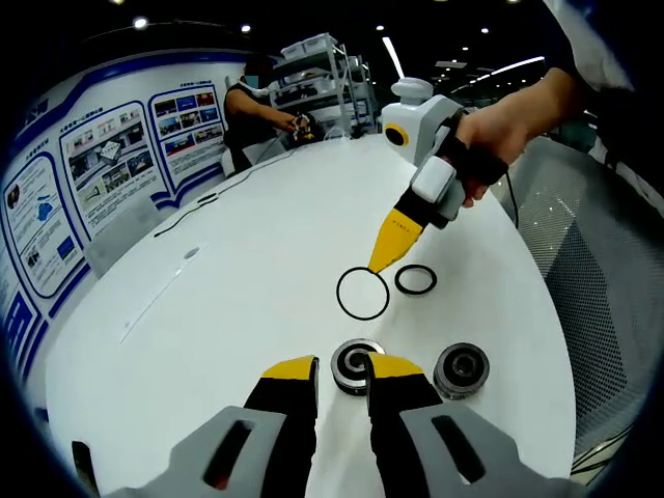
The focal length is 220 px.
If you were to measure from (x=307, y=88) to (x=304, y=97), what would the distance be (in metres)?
0.11

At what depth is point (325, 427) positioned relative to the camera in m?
0.12

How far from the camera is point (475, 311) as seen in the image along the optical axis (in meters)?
0.17

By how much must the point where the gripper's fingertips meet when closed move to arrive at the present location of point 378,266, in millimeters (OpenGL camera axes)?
(27, 50, -44)

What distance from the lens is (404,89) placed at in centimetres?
15.9

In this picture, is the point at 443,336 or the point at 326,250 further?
the point at 326,250

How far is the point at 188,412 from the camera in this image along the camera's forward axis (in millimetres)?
132

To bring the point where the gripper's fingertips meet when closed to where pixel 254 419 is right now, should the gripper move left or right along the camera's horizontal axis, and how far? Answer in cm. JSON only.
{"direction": "left", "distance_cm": 3.1}

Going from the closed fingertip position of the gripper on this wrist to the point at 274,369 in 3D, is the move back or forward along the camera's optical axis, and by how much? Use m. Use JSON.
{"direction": "back", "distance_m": 0.024}

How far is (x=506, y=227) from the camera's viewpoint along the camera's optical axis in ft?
0.87

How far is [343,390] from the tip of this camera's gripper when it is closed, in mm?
49

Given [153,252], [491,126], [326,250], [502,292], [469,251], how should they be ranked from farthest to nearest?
[153,252]
[326,250]
[469,251]
[502,292]
[491,126]

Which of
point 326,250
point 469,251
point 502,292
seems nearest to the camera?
point 502,292

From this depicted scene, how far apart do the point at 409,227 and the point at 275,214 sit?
1.195ft

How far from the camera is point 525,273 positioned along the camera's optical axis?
0.19 m

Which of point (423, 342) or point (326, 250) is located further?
point (326, 250)

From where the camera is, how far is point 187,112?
1568 millimetres

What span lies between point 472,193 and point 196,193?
253.5cm

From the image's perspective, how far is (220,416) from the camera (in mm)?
53

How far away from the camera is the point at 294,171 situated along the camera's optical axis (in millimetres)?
780

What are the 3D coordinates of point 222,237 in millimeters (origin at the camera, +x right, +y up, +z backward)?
(-244, 38, -426)

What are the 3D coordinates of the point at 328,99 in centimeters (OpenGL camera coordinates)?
(-9.9, 183.9, -212.9)

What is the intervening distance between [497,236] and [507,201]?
13.0cm

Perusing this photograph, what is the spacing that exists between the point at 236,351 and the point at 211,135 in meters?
2.67

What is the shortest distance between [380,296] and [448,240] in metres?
0.13

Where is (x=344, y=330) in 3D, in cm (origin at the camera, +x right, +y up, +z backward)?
(0.8, -6.9, -19.4)

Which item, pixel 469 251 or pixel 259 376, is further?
pixel 469 251
